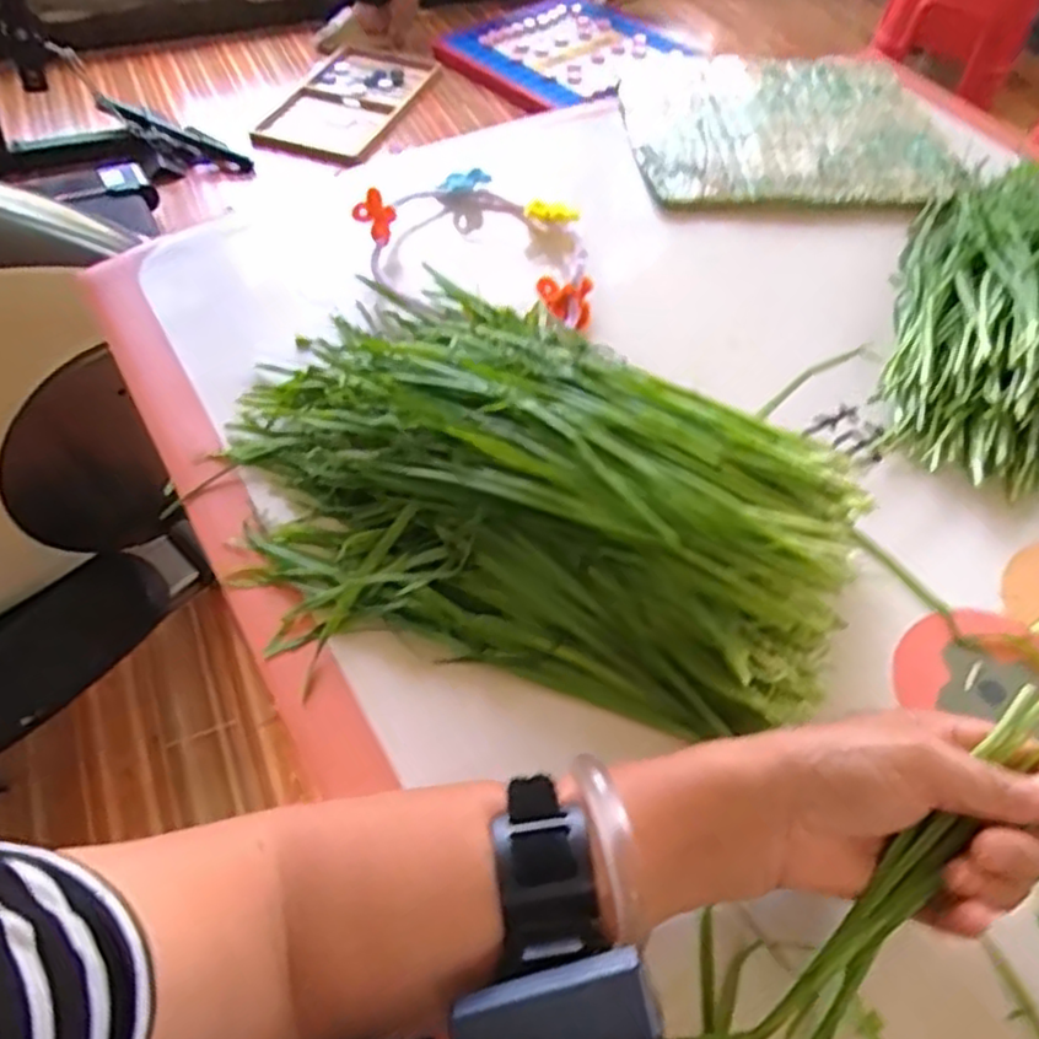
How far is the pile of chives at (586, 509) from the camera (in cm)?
42.5
